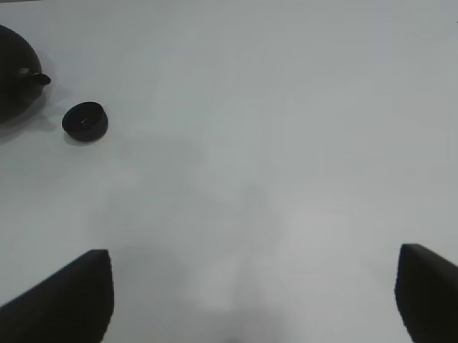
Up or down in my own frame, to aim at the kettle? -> Up
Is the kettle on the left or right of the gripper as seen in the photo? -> Left
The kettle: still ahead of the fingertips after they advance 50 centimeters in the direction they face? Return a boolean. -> False
